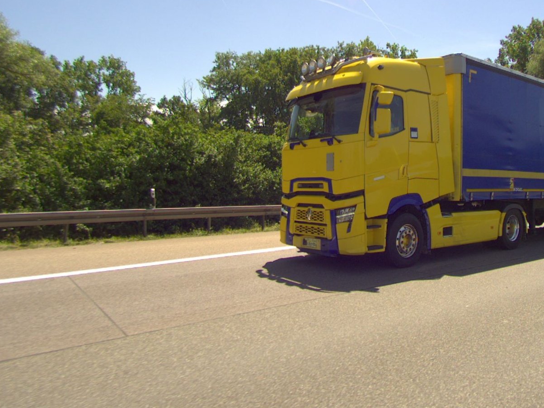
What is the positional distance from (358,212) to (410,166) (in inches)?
51.8

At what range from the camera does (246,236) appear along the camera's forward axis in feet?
44.0

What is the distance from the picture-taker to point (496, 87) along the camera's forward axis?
30.9 ft

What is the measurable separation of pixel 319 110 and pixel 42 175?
927 cm

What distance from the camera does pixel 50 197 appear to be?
44.8 feet

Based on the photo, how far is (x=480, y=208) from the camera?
34.5 ft

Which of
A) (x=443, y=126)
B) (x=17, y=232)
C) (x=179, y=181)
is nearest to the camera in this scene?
(x=443, y=126)

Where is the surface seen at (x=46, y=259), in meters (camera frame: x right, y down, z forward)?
(-4.51, 1.05, 9.76)

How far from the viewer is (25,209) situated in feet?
43.2

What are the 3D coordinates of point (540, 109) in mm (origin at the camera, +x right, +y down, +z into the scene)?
(6762, -2299, 10519)

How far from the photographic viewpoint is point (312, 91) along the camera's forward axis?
29.5 feet

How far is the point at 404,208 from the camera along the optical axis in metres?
7.91

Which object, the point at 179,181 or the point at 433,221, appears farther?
the point at 179,181

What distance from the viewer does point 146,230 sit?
1554 centimetres

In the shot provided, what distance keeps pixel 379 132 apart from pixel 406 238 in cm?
192

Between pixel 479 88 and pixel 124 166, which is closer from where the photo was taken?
pixel 479 88

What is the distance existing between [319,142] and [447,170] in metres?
2.65

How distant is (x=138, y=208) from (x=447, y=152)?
382 inches

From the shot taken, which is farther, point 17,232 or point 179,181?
point 179,181

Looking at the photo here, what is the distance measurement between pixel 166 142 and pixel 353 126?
30.3 ft

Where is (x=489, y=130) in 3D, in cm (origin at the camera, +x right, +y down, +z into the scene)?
(474, -153, 926)

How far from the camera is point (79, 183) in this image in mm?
14734

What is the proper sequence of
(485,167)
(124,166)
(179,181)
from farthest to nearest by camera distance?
1. (179,181)
2. (124,166)
3. (485,167)
